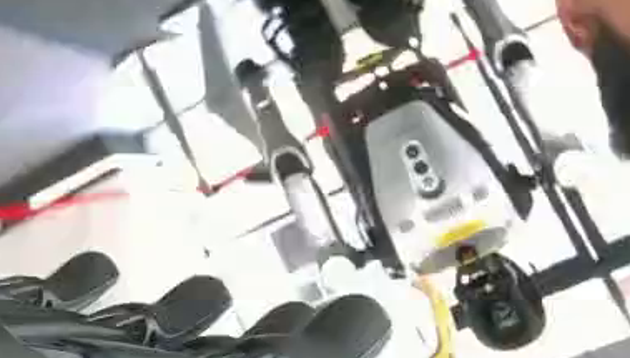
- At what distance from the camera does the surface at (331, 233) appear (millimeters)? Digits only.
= 1775
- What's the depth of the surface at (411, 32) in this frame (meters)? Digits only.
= 1.782
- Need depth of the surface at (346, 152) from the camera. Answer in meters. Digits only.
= 1.762
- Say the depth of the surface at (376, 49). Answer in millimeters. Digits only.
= 1819
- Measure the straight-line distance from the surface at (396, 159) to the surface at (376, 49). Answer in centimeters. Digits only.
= 29.8
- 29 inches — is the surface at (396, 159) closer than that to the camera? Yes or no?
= no
